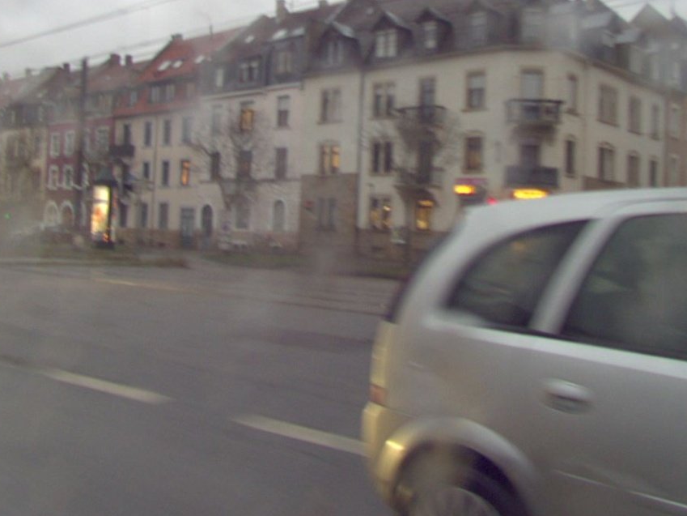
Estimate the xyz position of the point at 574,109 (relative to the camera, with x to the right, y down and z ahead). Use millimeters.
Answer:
(12926, -8080, 45482)

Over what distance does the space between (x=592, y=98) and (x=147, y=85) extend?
1431 inches

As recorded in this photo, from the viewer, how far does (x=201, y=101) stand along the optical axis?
60.7 meters

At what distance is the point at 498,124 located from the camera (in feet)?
144

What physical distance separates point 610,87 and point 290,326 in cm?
4178

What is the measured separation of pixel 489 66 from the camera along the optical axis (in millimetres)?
44261

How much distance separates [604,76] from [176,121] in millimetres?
32477

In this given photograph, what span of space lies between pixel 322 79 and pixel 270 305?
40031 mm

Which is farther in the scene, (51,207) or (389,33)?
(51,207)

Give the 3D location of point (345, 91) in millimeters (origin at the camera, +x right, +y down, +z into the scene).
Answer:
(89, -10289, 50948)

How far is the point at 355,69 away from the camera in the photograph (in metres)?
50.2

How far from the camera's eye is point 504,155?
43737 mm

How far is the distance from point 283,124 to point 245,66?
630 centimetres

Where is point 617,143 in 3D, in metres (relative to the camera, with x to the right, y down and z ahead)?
(16.35, -6.67, 49.05)

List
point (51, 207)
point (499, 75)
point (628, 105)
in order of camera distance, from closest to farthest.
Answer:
1. point (499, 75)
2. point (628, 105)
3. point (51, 207)

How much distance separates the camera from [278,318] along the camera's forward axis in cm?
1230

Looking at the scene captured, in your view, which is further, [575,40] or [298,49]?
[298,49]

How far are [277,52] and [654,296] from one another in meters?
53.6

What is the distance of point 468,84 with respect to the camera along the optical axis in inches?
1783

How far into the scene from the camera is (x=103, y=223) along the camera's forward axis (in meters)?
50.5

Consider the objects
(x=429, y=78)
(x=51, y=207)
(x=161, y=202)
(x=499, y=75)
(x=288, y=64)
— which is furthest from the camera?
(x=51, y=207)

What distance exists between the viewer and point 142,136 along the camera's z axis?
66176 millimetres

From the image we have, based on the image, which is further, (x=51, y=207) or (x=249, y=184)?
(x=51, y=207)
